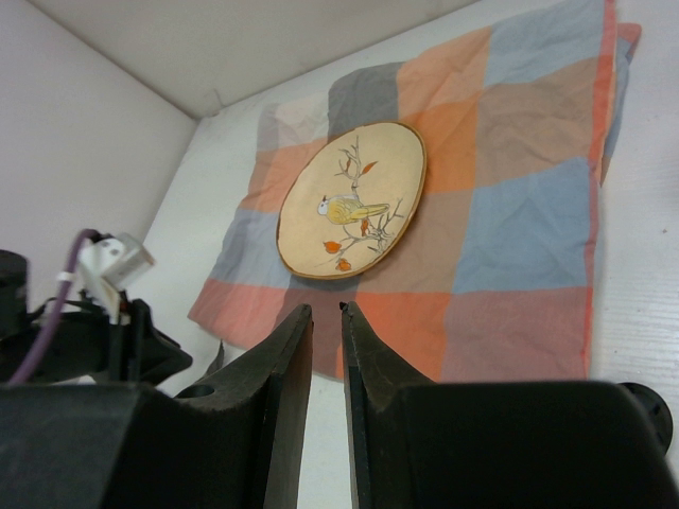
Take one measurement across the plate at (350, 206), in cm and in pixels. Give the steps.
Real size: about 19.2 cm
Edges: (313, 278), (391, 122)
Apparent size = sqrt((391 - 313)^2 + (278 - 122)^2) = 174 px
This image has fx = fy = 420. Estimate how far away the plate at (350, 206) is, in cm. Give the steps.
Depth = focal length * real size / apparent size = 420 * 19.2 / 174 = 46.3 cm
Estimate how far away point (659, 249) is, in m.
0.270
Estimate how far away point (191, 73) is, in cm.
78.8
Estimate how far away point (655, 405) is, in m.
0.229
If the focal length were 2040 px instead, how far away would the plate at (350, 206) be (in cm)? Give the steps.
Depth = focal length * real size / apparent size = 2040 * 19.2 / 174 = 225.1 cm
